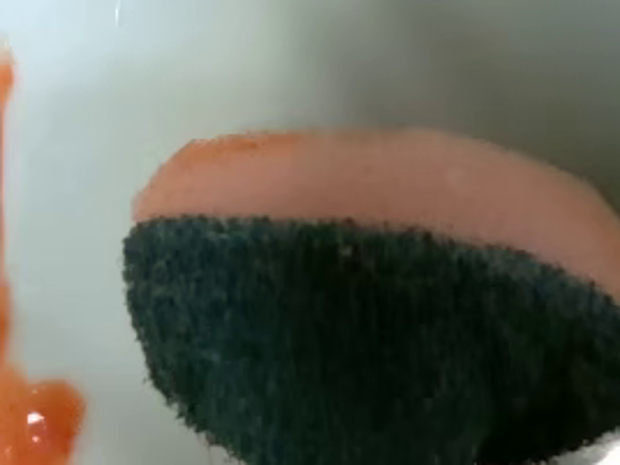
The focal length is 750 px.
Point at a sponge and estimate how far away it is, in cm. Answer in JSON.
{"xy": [389, 352], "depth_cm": 6.7}
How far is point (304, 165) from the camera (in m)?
0.074
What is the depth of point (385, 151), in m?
0.078
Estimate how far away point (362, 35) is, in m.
0.108
